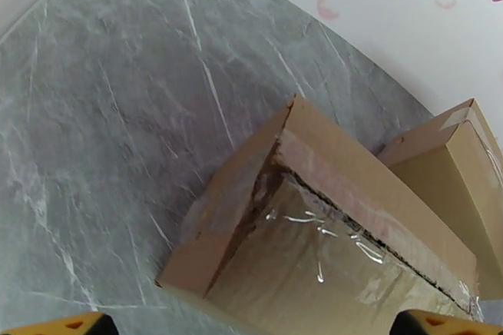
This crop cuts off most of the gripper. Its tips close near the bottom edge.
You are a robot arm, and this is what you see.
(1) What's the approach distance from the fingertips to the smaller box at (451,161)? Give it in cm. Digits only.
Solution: 19.2
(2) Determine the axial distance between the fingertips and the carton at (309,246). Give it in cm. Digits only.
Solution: 6.3
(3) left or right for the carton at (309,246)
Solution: right
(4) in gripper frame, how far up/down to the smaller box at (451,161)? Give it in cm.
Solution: 3.2 down
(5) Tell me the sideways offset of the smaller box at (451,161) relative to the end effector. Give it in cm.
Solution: 19.1 to the right
